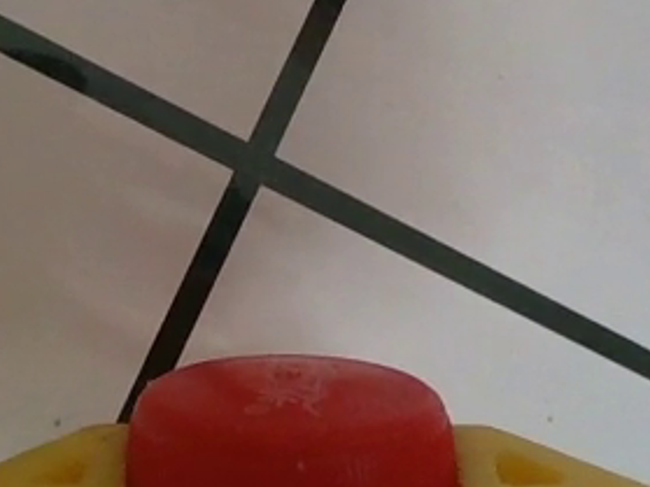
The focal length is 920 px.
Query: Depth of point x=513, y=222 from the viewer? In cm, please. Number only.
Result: 13.2
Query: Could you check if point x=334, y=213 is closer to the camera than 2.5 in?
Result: no
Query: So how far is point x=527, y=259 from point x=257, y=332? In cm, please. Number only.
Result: 4.1
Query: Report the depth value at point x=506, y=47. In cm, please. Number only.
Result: 12.9
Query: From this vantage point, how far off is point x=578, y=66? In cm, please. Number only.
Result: 13.3
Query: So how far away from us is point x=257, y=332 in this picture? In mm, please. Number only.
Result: 119
